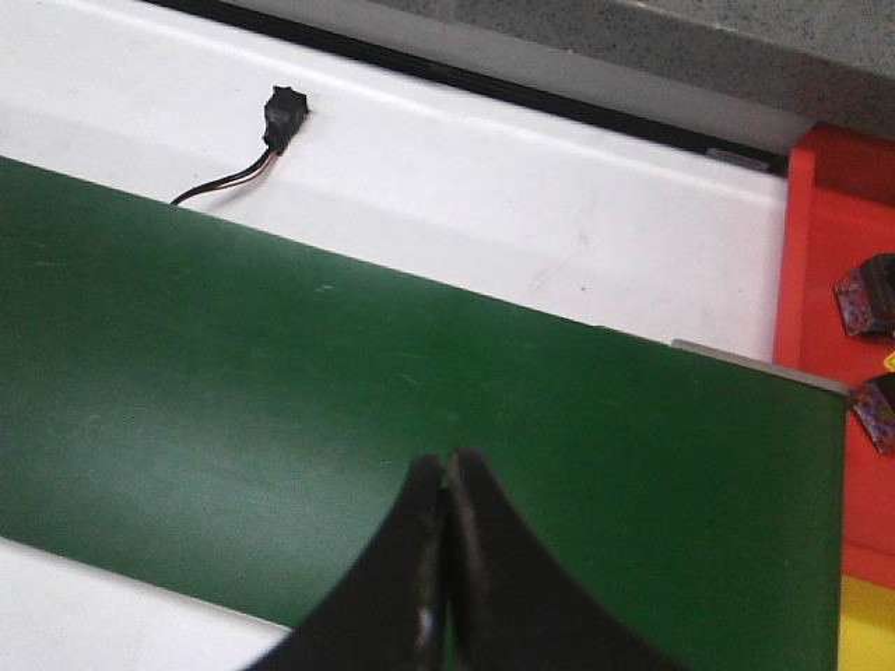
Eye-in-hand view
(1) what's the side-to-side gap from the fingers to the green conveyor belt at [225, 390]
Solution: Left: 89 mm
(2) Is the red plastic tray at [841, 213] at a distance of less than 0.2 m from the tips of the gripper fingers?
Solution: No
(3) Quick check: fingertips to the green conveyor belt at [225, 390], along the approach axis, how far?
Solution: About 151 mm
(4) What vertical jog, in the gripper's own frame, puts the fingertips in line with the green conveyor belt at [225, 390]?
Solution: Down: 52 mm
